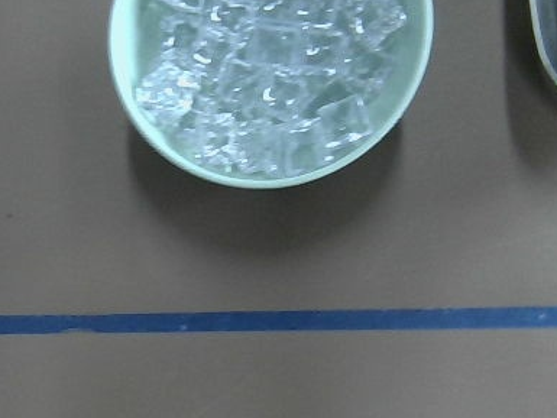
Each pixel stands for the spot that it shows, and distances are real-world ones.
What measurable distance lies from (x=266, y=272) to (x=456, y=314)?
0.302ft

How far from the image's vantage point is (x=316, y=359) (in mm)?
327

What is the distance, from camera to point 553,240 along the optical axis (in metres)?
0.329

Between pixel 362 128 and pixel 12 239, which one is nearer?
pixel 362 128

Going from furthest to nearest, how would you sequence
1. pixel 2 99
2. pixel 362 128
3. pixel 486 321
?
pixel 2 99
pixel 486 321
pixel 362 128

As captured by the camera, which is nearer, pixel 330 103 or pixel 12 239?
pixel 330 103

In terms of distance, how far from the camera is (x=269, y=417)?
0.324 metres

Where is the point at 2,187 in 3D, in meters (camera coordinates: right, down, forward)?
(-0.146, -0.012, 0.343)

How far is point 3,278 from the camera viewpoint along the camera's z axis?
33.7cm

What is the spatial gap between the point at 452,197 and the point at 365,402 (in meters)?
0.107

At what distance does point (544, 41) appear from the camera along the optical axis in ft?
0.994

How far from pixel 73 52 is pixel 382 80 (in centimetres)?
16.3

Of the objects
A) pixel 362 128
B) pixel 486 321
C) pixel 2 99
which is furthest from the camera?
pixel 2 99

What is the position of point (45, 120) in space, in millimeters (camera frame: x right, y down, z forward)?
(-123, -47, 346)

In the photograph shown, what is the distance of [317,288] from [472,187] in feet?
0.290

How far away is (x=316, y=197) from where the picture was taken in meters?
0.336

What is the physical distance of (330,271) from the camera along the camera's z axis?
331mm

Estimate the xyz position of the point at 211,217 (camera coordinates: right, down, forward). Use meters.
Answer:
(-0.034, 0.004, 0.337)

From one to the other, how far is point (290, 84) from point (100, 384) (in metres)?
0.175

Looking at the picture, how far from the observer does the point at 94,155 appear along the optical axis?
1.124 ft

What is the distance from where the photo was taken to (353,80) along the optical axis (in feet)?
0.996

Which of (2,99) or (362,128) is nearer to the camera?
(362,128)

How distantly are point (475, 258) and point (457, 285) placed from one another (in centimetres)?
1.5
